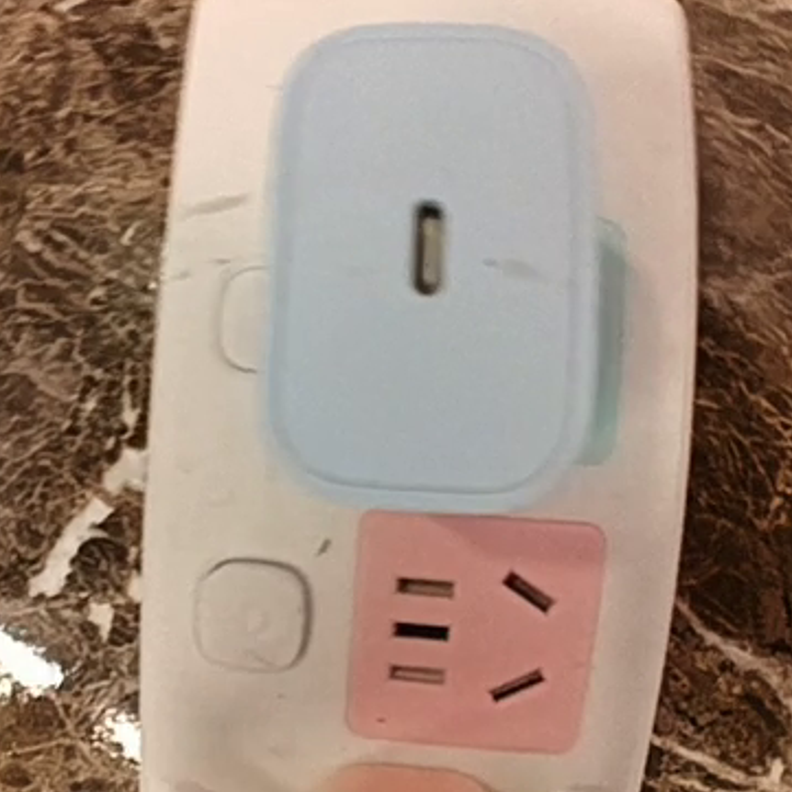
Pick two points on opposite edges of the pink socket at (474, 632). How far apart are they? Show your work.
Real size ≈ 3.3 cm
Edges: (354, 622), (592, 642)
Size in pixels = √((592 − 354)² + (642 − 622)²) = 239 px
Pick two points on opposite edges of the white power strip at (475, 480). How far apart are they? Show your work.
Real size ≈ 7.5 cm
Edges: (152, 465), (683, 491)
Size in pixels = √((683 − 152)² + (491 − 465)²) = 532 px
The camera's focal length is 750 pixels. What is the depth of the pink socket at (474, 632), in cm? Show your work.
Depth = focal length × real size / size in pixels = 750 × 3.3 / 239 = 10.4 cm
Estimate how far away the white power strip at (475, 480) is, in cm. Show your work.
Depth = focal length × real size / size in pixels = 750 × 7.5 / 532 = 10.6 cm
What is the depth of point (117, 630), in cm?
14.1
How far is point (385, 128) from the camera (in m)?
0.059
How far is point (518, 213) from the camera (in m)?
0.057
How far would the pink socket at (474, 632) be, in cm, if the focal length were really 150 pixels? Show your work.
Depth = focal length × real size / size in pixels = 150 × 3.3 / 239 = 2.1 cm
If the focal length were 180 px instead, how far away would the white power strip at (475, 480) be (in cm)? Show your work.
Depth = focal length × real size / size in pixels = 180 × 7.5 / 532 = 2.5 cm
